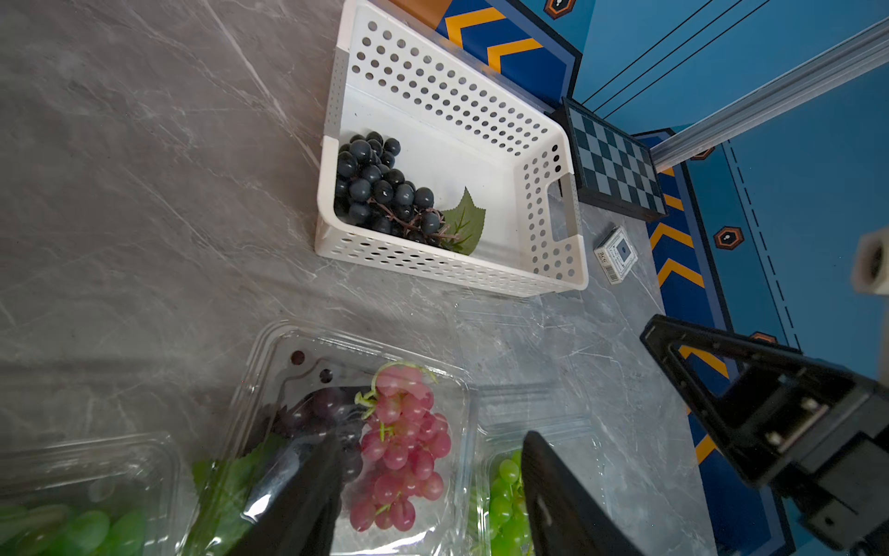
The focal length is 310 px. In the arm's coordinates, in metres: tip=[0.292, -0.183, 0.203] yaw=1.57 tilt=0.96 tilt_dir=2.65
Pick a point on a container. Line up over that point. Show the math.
Container: pixel (303, 362)
Where the gripper would land: (327, 421)
Error right in the image ~ -0.019 m
Error up in the image ~ 0.031 m
Image right, in the arm's axes = (cos(yaw), sin(yaw)) = (cos(1.57), sin(1.57)) = (0.001, 1.000)
Image up, in the arm's axes = (-sin(yaw), cos(yaw)) = (-1.000, 0.001)
Move = error right * image right + error up * image up = -0.019 * (0.001, 1.000) + 0.031 * (-1.000, 0.001) = (-0.031, -0.019) m
New position = tip + move = (0.292, -0.183) + (-0.031, -0.019) = (0.261, -0.202) m
Distance to move = sqrt((-0.031)**2 + (-0.019)**2) = 0.036 m
Lined up already (within 0.02 m)? 0.036 >= 0.02, so no
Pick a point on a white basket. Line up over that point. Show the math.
White basket: pixel (409, 87)
Where the gripper would land: (327, 421)
Error right in the image ~ 0.064 m
Error up in the image ~ 0.312 m
Image right, in the arm's axes = (cos(yaw), sin(yaw)) = (cos(1.57), sin(1.57)) = (0.001, 1.000)
Image up, in the arm's axes = (-sin(yaw), cos(yaw)) = (-1.000, 0.001)
Move = error right * image right + error up * image up = 0.064 * (0.001, 1.000) + 0.312 * (-1.000, 0.001) = (-0.312, 0.064) m
New position = tip + move = (0.292, -0.183) + (-0.312, 0.064) = (-0.020, -0.119) m
Distance to move = sqrt((-0.312)**2 + 0.064**2) = 0.318 m
Lined up already (within 0.02 m)? 0.318 >= 0.02, so no
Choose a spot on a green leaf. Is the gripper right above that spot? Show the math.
Green leaf: pixel (464, 218)
Where the gripper would land: (327, 421)
Error right in the image ~ 0.125 m
Error up in the image ~ 0.171 m
Image right, in the arm's axes = (cos(yaw), sin(yaw)) = (cos(1.57), sin(1.57)) = (0.001, 1.000)
Image up, in the arm's axes = (-sin(yaw), cos(yaw)) = (-1.000, 0.001)
Move = error right * image right + error up * image up = 0.125 * (0.001, 1.000) + 0.171 * (-1.000, 0.001) = (-0.171, 0.125) m
New position = tip + move = (0.292, -0.183) + (-0.171, 0.125) = (0.121, -0.058) m
Distance to move = sqrt((-0.171)**2 + 0.125**2) = 0.212 m
Lined up (within 0.02 m)? 0.212 >= 0.02, so no
